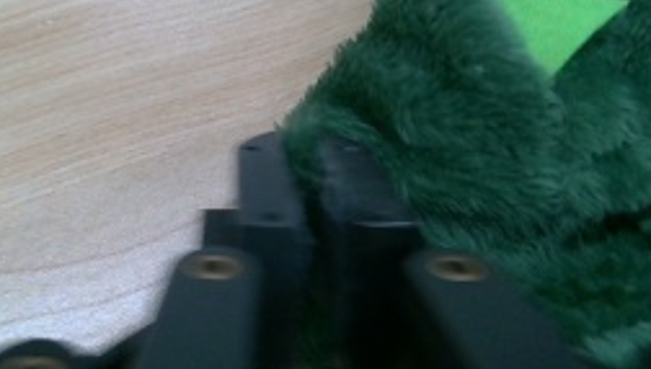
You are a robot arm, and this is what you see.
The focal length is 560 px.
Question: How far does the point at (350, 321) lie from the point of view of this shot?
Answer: The camera is 7.9 cm from the point at (350, 321).

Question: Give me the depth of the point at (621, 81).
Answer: Close to 10.3 cm.

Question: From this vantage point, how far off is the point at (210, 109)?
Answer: Around 12.1 cm.

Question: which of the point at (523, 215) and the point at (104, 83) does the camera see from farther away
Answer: The point at (104, 83) lies farther out.

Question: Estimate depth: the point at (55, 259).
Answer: That's 10.1 cm.

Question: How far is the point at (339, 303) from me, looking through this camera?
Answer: Roughly 7.9 cm.

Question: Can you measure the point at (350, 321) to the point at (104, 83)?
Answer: It's about 7.7 cm.

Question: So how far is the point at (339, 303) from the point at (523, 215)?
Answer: 3.4 cm or so.

